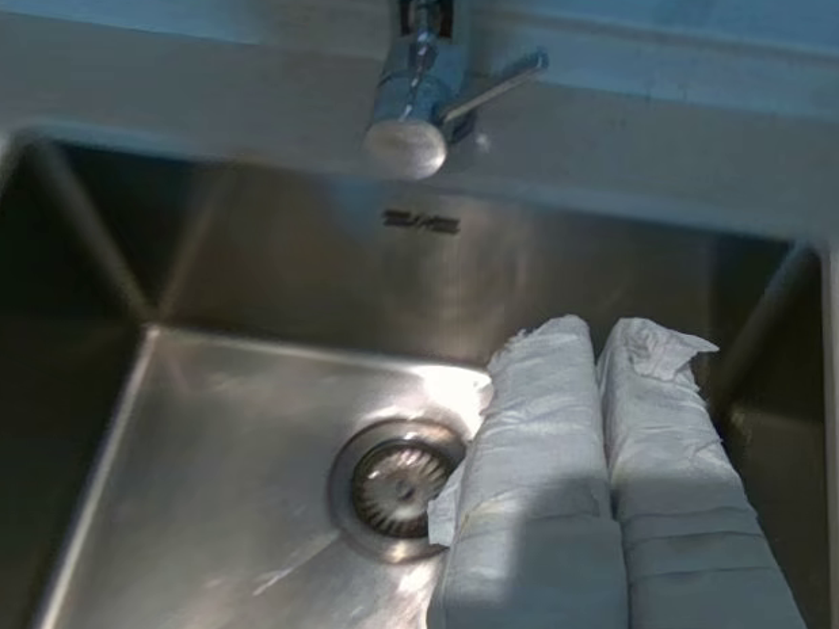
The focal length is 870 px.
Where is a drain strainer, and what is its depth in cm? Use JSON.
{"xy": [399, 458], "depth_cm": 69.3}
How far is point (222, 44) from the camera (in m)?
0.587
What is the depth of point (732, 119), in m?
0.583
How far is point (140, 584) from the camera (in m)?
0.644
